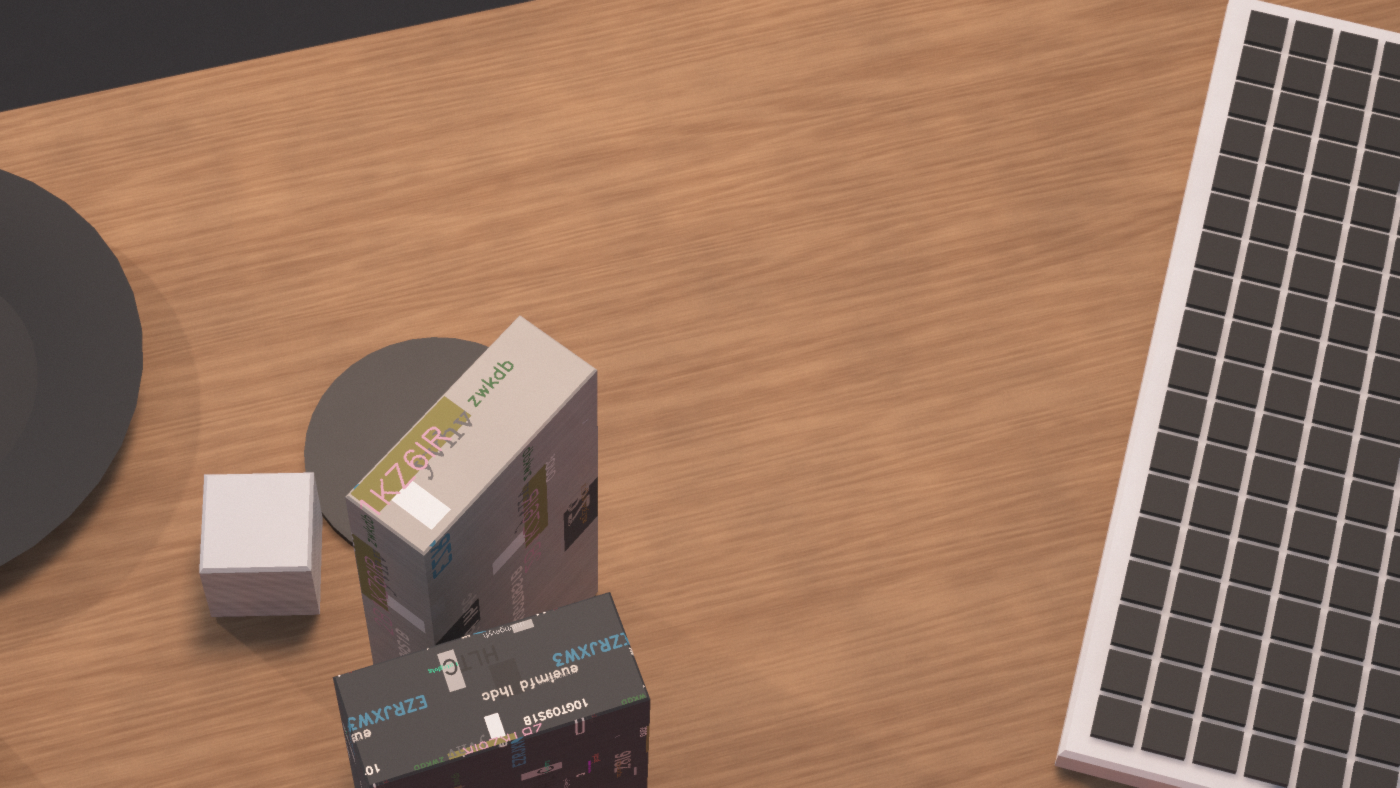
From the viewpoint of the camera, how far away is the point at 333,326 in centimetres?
115.8

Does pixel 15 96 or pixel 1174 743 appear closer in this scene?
pixel 1174 743

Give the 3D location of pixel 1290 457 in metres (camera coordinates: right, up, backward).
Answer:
(0.227, -0.024, -1.123)

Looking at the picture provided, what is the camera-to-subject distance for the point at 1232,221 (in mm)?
1174

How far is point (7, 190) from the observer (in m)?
1.165

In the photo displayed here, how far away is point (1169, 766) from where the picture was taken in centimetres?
106.2

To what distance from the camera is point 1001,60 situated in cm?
123.0

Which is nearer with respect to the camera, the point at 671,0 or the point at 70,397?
the point at 70,397

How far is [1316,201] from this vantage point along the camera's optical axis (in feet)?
3.871

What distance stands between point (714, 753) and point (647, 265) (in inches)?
8.33

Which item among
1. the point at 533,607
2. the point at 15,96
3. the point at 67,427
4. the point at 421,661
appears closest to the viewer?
the point at 421,661

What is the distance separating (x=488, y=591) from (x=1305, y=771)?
0.306m

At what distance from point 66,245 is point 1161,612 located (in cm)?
45.0

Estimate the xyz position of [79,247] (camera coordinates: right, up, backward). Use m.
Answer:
(-0.245, 0.058, -1.154)

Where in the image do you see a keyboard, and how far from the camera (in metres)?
(1264, 442), 1.125 metres

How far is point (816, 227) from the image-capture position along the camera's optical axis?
1187 mm

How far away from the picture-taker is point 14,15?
2339 millimetres

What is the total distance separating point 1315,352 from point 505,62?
0.353 meters
